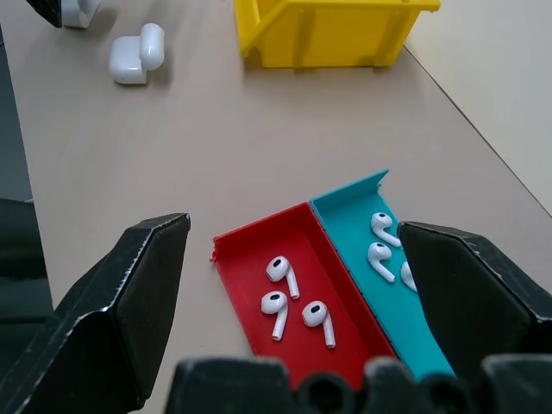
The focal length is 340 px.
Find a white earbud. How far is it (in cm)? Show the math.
Position in the image: (315, 312)
Opposite edges: (306, 305), (333, 333)
Apparent size = sqrt((333 - 306)^2 + (333 - 305)^2) = 39 px
True size: about 2.4 cm
Distance from the camera = focal length * true size / apparent size = 340 * 2.4 / 39 = 20.9 cm
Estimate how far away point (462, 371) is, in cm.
7.3
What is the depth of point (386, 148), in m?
0.300
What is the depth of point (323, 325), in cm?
21.7
